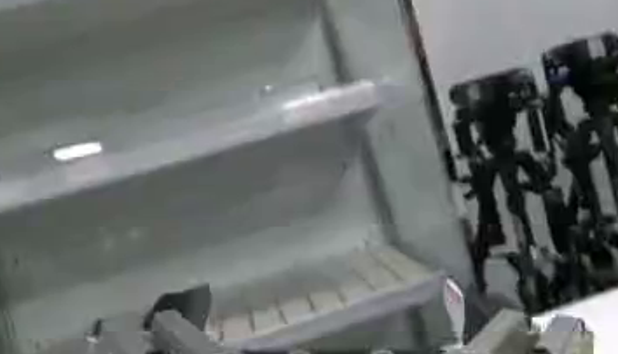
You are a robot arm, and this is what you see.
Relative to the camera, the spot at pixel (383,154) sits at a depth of 1276 mm.
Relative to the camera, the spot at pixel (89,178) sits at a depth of 955 mm.
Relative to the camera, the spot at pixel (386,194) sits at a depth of 1350 mm.
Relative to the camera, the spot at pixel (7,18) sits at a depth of 1038 mm.
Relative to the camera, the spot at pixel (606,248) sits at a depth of 1248 mm.
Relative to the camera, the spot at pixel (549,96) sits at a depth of 1222 mm.
